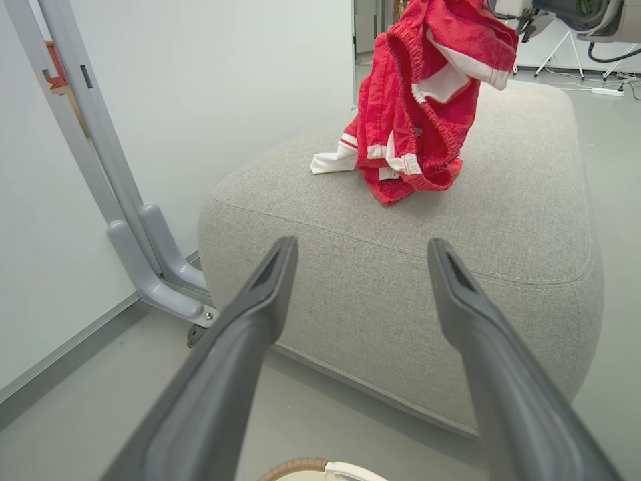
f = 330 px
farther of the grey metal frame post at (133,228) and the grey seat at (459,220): the grey metal frame post
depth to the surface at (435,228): 13.9 in
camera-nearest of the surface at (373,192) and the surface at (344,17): the surface at (373,192)
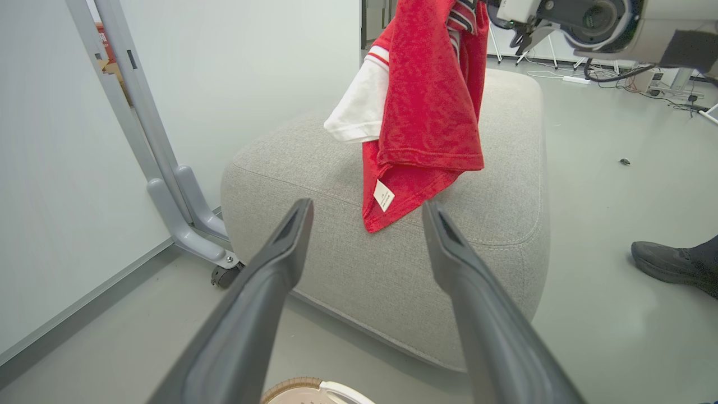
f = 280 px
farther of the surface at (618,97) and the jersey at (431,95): the surface at (618,97)
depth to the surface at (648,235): 31.6 in
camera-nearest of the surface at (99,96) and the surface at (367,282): the surface at (367,282)
